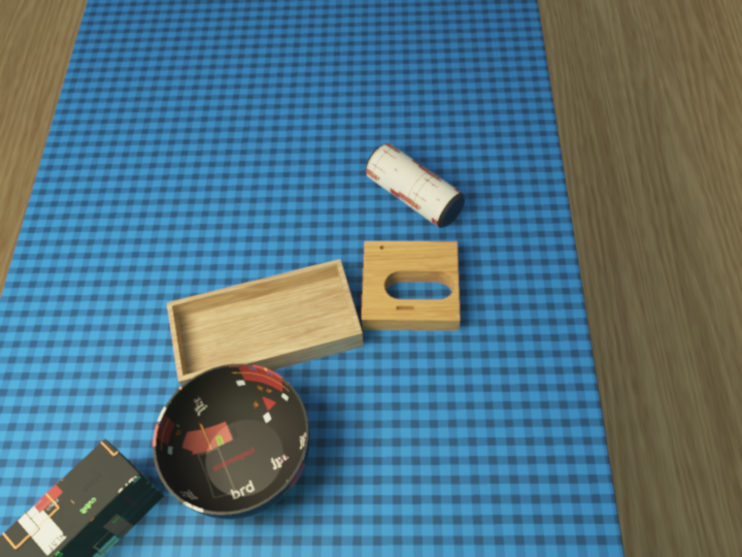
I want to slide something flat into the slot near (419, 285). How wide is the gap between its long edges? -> 0.040 metres
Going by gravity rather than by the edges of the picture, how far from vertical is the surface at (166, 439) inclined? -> 10 degrees
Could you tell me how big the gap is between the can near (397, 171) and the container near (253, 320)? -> 0.125 metres
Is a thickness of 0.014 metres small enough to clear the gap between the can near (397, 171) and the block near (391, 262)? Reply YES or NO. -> YES
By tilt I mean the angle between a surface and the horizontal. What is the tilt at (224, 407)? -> 48 degrees
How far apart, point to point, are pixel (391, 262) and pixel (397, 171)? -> 0.127 metres
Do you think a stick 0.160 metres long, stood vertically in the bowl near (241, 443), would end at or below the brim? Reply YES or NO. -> NO
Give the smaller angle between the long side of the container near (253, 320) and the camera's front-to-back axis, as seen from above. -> 79 degrees
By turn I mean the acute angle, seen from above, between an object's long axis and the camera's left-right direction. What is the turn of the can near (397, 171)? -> 43 degrees
